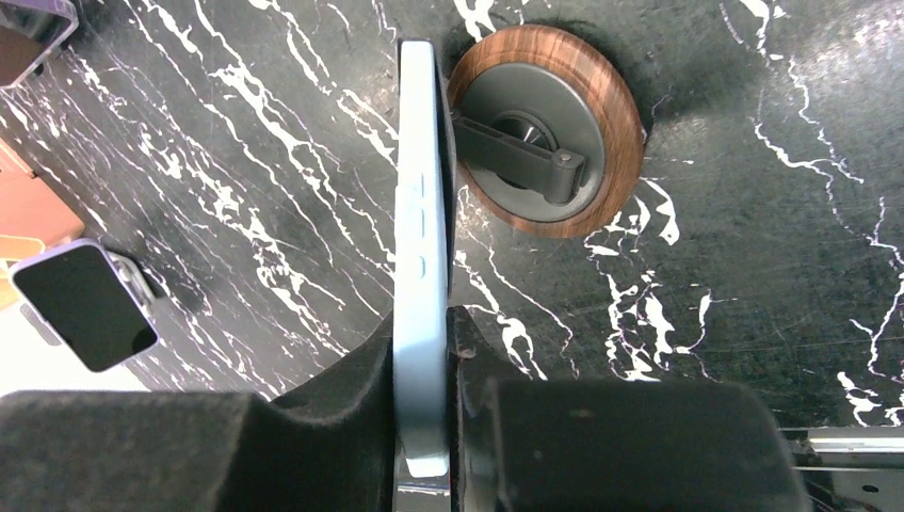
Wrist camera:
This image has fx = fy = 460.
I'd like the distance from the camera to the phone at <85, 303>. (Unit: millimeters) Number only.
463
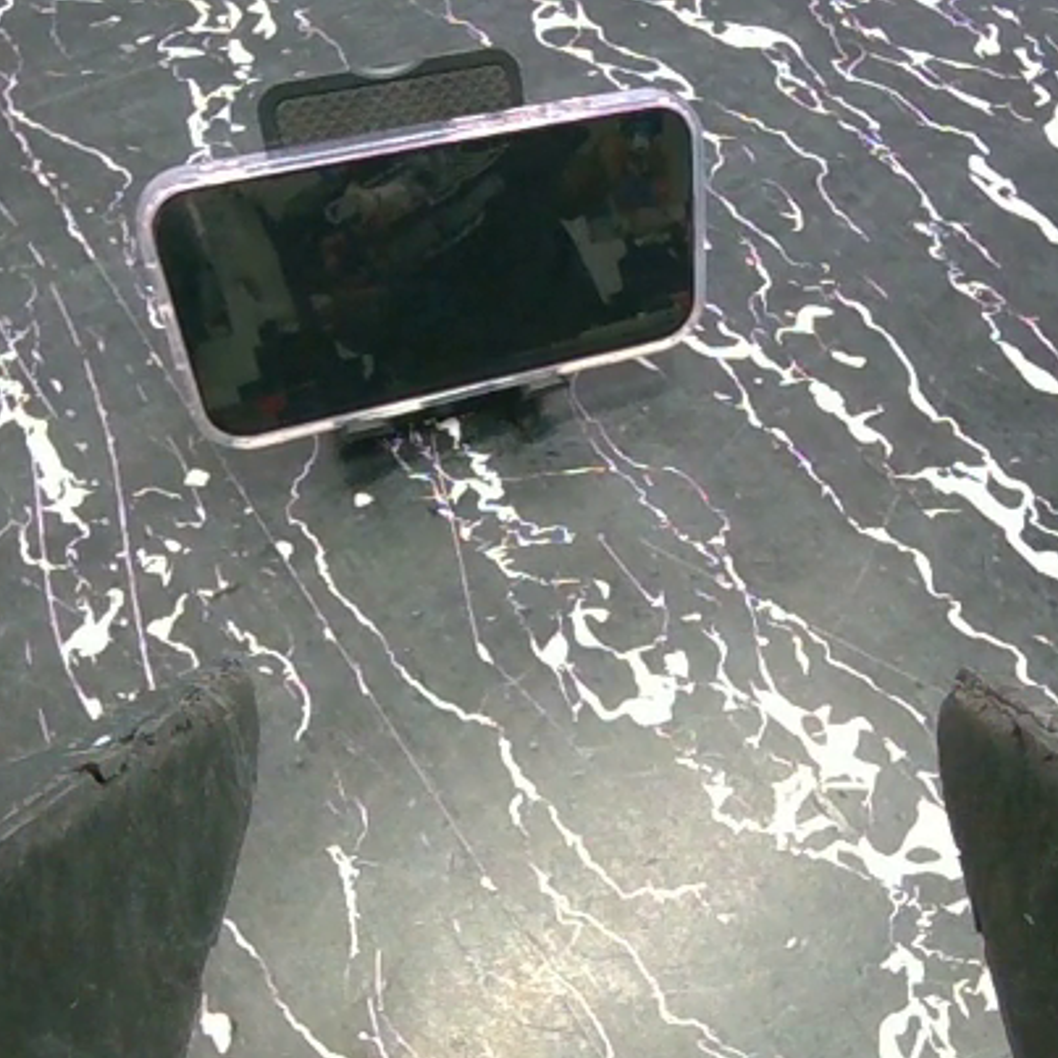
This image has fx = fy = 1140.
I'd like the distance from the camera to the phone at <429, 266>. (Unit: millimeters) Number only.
304
